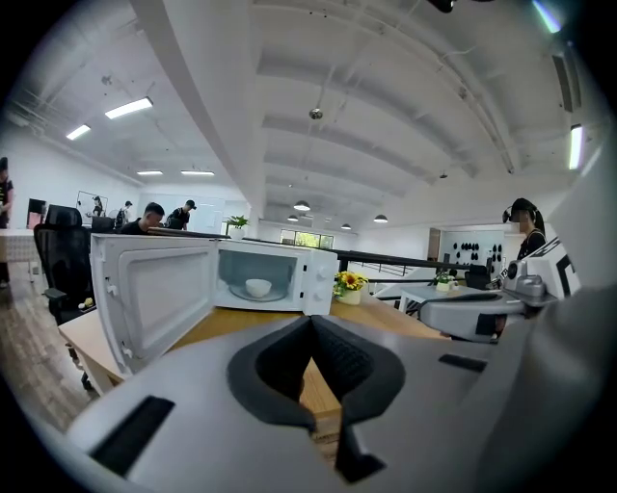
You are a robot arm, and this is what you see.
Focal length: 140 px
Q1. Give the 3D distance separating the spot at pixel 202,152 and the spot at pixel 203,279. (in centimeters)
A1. 445.9 centimeters

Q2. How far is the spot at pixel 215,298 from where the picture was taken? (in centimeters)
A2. 44.5 centimeters

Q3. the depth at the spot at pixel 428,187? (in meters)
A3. 4.199 meters

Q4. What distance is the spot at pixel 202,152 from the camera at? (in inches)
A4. 116.6 inches

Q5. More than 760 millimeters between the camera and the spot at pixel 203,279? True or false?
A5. False

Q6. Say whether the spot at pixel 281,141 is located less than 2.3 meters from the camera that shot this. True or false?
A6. False

